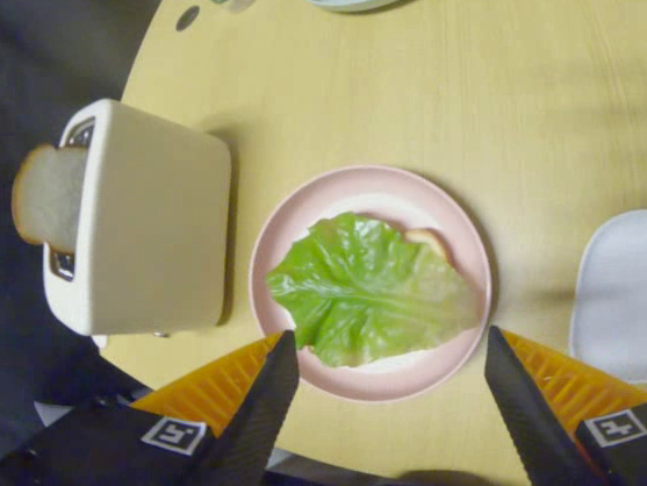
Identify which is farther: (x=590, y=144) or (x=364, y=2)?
(x=364, y=2)

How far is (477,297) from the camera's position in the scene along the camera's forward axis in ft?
0.828

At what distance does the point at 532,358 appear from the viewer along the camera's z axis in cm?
11.4

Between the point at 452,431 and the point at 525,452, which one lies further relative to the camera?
the point at 452,431

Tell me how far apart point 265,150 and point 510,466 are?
41.5cm

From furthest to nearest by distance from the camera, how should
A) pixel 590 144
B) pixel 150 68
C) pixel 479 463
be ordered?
1. pixel 150 68
2. pixel 479 463
3. pixel 590 144

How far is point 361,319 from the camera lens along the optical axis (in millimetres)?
289

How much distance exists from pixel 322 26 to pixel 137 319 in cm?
39.4

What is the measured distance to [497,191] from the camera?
26.2 cm

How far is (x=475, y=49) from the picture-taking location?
0.274 m

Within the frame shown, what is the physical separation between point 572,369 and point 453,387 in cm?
19.1

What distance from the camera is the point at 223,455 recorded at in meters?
0.078

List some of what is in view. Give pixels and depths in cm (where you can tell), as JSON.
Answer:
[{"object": "round pale-wood table", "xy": [526, 97], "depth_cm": 25.0}, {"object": "cream-coloured boxy toaster", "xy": [149, 226], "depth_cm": 31.4}, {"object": "round pink plate", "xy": [294, 226], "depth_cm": 34.0}, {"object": "brown crust", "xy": [48, 197]}]

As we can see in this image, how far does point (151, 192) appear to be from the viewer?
1.029ft

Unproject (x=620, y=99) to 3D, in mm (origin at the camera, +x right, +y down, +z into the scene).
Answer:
(226, -122, 207)

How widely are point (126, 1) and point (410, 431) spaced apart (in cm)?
101.4

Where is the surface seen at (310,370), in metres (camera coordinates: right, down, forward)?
(-0.015, 0.127, 0.316)

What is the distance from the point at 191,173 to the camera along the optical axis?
0.352m
